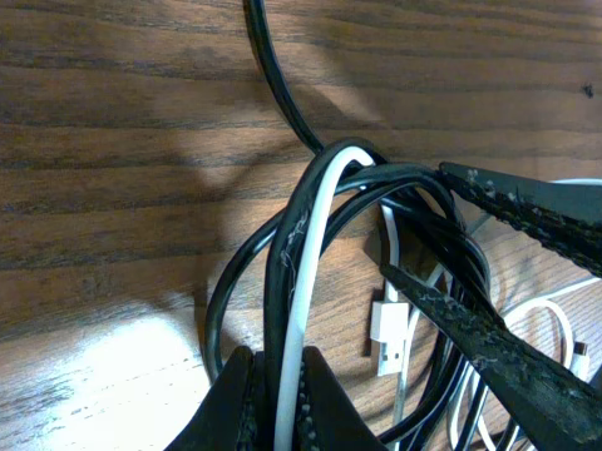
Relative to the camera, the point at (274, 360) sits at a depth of 8.2 cm.
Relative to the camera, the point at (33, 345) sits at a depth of 9.2 cm.
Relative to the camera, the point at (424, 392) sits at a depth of 16.4 cm.
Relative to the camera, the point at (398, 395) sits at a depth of 16.2 cm.
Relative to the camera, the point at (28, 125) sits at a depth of 8.5 cm.
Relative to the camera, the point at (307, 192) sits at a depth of 9.1 cm.
